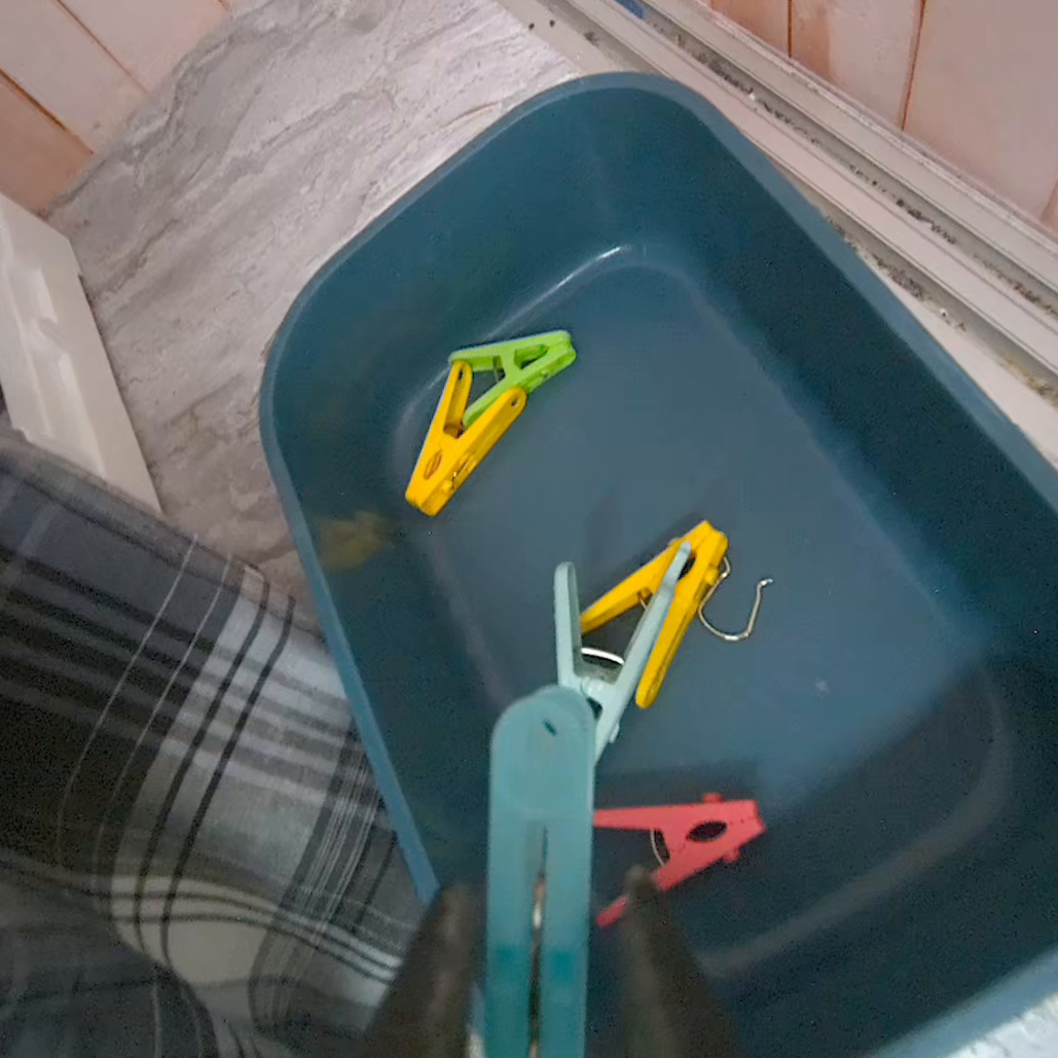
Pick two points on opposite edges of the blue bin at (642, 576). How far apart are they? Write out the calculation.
Actual size ≈ 25.2 cm
Opposite edges: (342, 248), (1033, 1005)
Size in pixels = √((1033 - 342)² + (1005 - 248)²) = 1025 px
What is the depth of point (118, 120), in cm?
43.2
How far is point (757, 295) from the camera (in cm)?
22.3
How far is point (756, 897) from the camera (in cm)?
19.8
